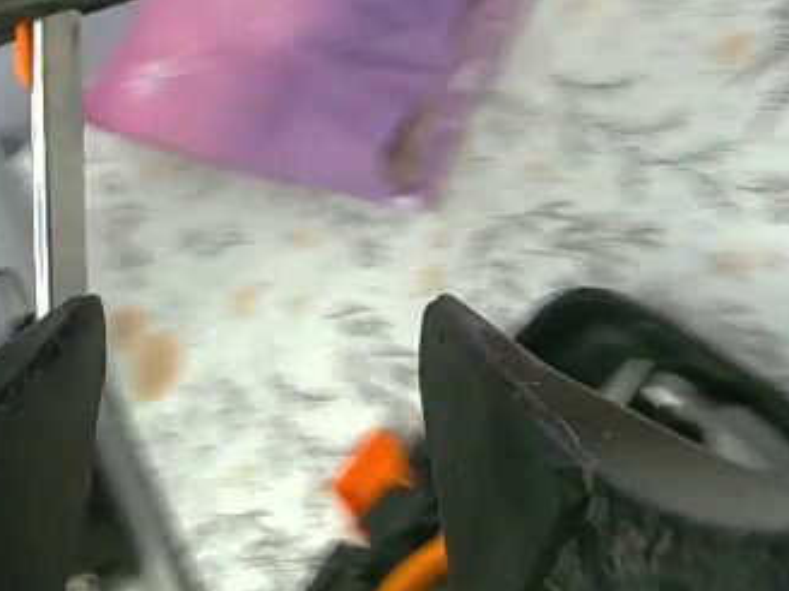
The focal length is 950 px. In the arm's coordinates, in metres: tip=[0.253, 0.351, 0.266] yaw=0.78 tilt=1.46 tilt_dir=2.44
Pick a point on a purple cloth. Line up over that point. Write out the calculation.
Purple cloth: pixel (328, 44)
Spot straight below the gripper: (740, 566)
Error right in the picture: about -0.133 m
Error up in the picture: about 0.279 m
Picture right, in the arm's axes = (cos(yaw), sin(yaw)) = (cos(0.78), sin(0.78)) = (0.711, 0.703)
Picture up, in the arm's axes = (-sin(yaw), cos(yaw)) = (-0.703, 0.711)
Move = error right * picture right + error up * picture up = -0.133 * (0.711, 0.703) + 0.279 * (-0.703, 0.711) = (-0.291, 0.105) m
Goal = tip + move = (0.253, 0.351) + (-0.291, 0.105) = (-0.038, 0.456) m
Distance to move = sqrt((-0.291)^2 + 0.105^2) = 0.309 m
Lined up already (within 0.02 m)? 0.309 >= 0.02, so no
